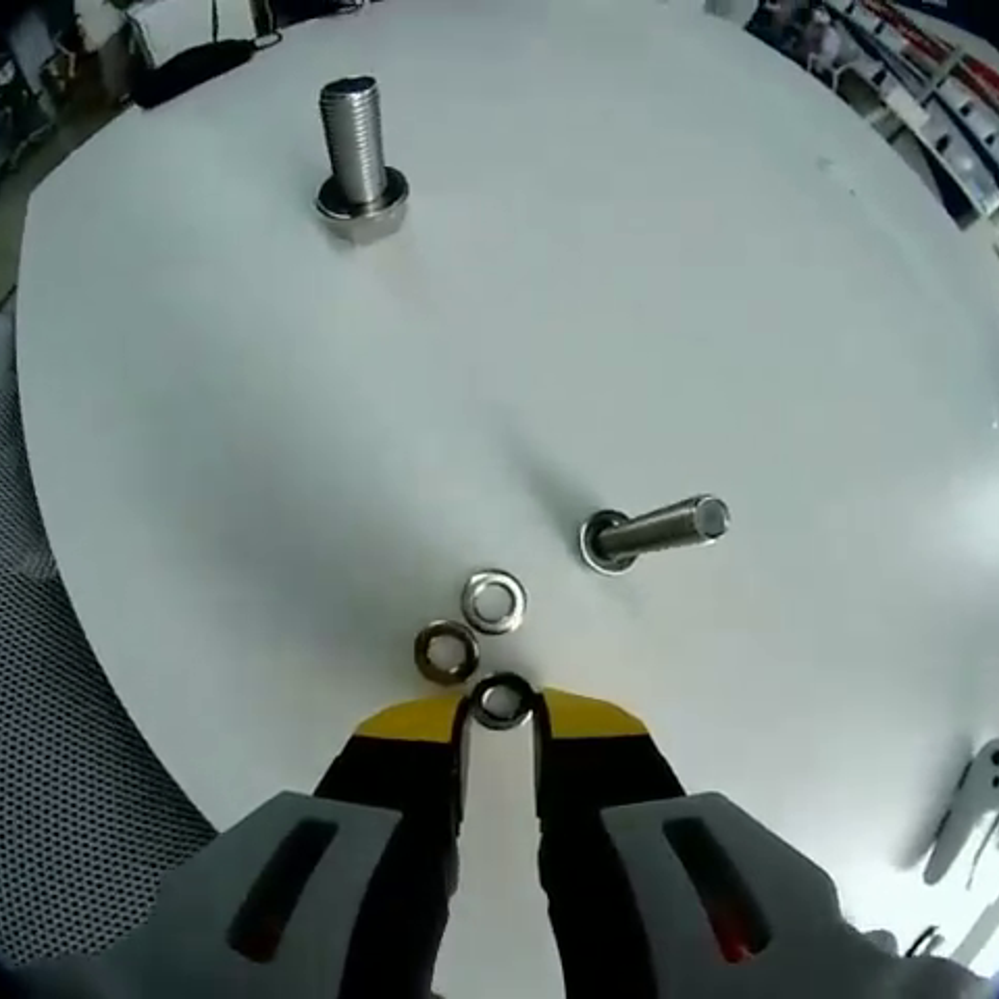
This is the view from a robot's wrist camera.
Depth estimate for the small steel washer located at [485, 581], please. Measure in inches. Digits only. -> 5.1
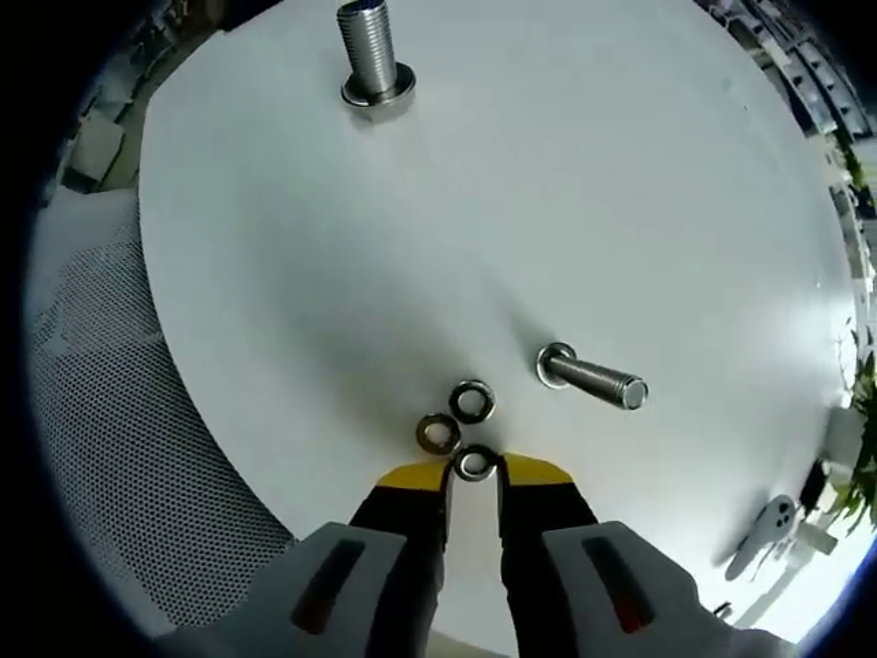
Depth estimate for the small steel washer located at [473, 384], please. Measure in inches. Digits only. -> 4.7
